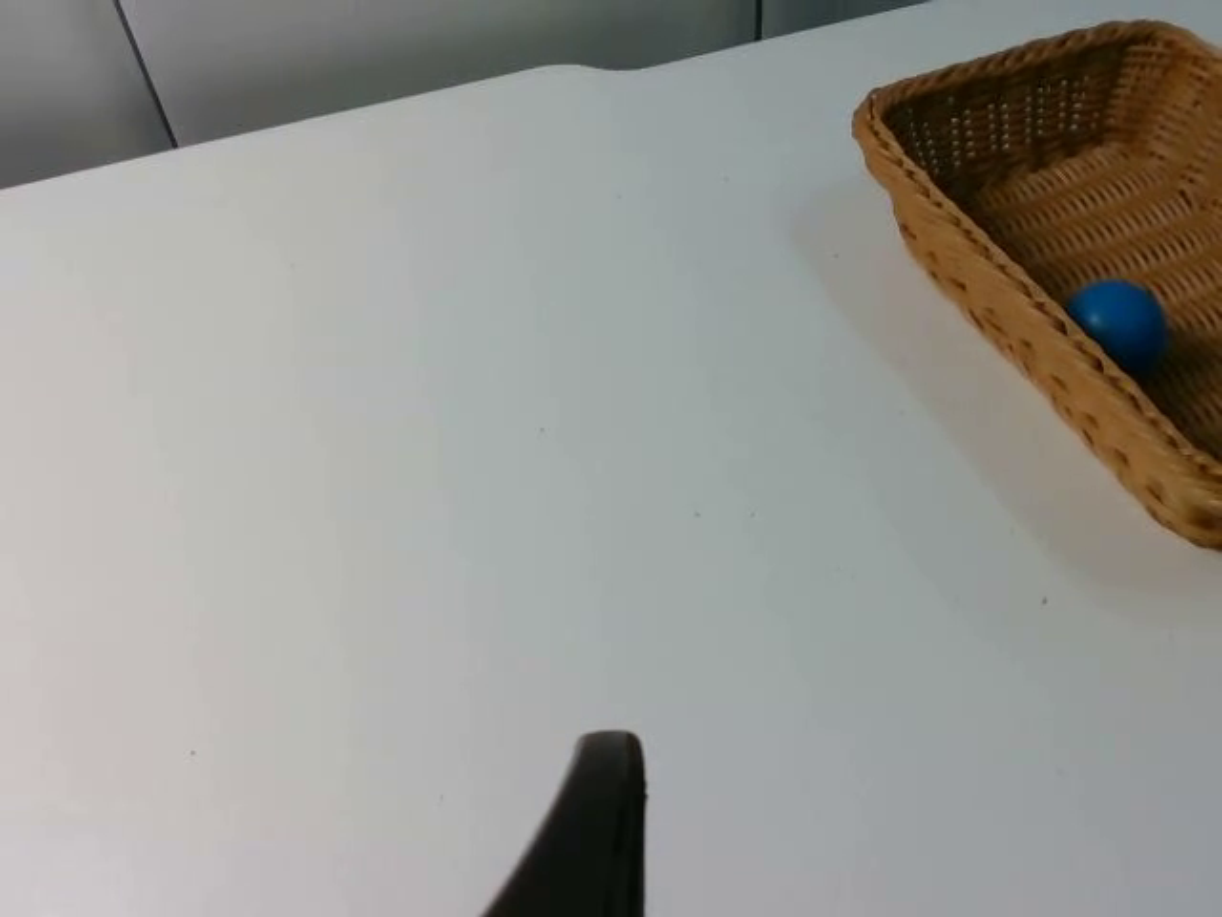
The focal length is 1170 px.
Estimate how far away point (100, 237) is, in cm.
65.9
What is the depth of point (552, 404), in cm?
54.2
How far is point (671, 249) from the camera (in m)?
0.613
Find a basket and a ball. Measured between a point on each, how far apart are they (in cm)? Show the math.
Basket: at (991, 276), depth ≈ 50.5 cm
Ball: at (1119, 323), depth ≈ 51.3 cm
Difference across the image ≈ 6.1 cm
Depth difference = 51.3 - 50.5 = 0.8 cm
Distance = √(difference across the image² + depth difference²) = √(6.1² + 0.8²) = 6.2 cm
